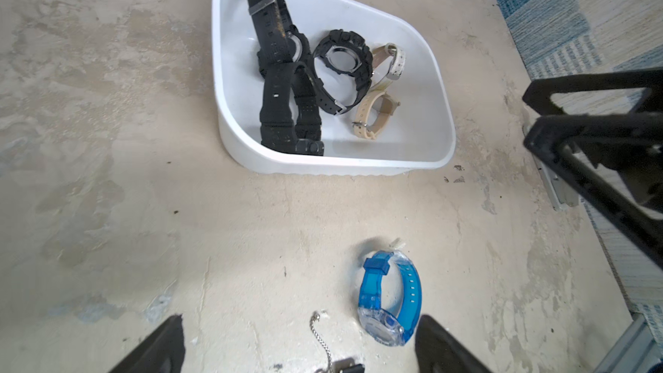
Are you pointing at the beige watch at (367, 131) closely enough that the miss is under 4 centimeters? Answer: no
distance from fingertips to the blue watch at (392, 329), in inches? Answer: 5.9 inches
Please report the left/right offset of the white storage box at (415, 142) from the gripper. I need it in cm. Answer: 13.7 centimeters right
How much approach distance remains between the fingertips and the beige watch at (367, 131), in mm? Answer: 210 millimeters
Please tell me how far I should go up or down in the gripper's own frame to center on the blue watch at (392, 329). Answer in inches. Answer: 4.2 inches down
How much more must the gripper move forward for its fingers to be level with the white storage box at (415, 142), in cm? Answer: 22.8 centimeters
